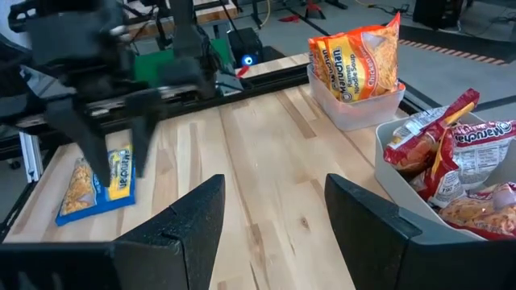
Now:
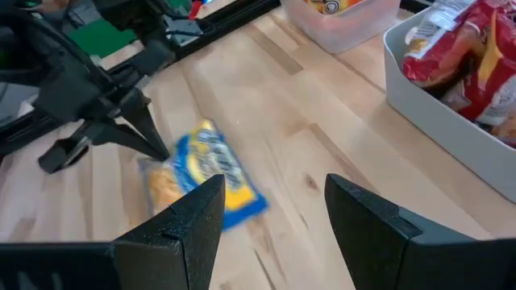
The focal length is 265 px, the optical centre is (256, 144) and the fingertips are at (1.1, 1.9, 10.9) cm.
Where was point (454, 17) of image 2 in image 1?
[420, 128]
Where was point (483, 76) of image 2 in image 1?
[433, 171]
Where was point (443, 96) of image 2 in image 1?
[412, 179]
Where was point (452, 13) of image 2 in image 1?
[419, 125]
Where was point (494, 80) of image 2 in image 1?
[438, 175]
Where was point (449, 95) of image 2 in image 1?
[415, 179]
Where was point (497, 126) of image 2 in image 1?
[443, 208]
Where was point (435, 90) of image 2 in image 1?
[408, 174]
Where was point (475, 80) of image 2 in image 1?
[430, 172]
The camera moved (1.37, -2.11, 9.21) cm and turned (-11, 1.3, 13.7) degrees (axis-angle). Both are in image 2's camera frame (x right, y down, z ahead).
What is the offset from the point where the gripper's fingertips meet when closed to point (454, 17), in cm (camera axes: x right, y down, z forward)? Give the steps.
Match in image 1: (420, 128)
Lens distortion: small
With the camera's turn undone = (420, 128) rotated by (11, -1.3, -13.7) degrees = (404, 37)
Parallax in x = 404 - 454 = -50 px
Pixels from centre = 404 - 256 = 148 px
Depth = (focal length × move right - pixels from centre × move ahead) / parallax = (265 × 1.37 - 148 × 9.21) / (-50) = (363.05 - 1363.08) / (-50) = -1000.03 / (-50) = 20.0 cm
Right of the camera ≈ 15.2 cm
Down from the camera ≈ -9.7 cm
From the fingertips = (right, down, depth) - fingertips = (15.2, -9.7, 20.0) - (1.1, 1.9, 10.9) = (14.1, -11.6, 9.1) cm
Between the fingers? no
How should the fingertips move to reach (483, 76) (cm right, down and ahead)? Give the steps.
Match in image 1: (433, 171)
Lens distortion: small
With the camera's turn undone = (433, 171) rotated by (11, -1.3, -13.7) degrees = (422, 78)
Parallax in x = 422 - 483 = -61 px
Pixels from centre = 422 - 256 = 166 px
Depth = (focal length × move right - pixels from centre × move ahead) / parallax = (265 × 1.37 - 166 × 9.21) / (-61) = (363.05 - 1528.86) / (-61) = -1165.81 / (-61) = 19.1 cm
Right of the camera ≈ 16.6 cm
Down from the camera ≈ -5.0 cm
From the fingertips = (right, down, depth) - fingertips = (16.6, -5.0, 19.1) - (1.1, 1.9, 10.9) = (15.5, -6.9, 8.2) cm
Between the fingers? no
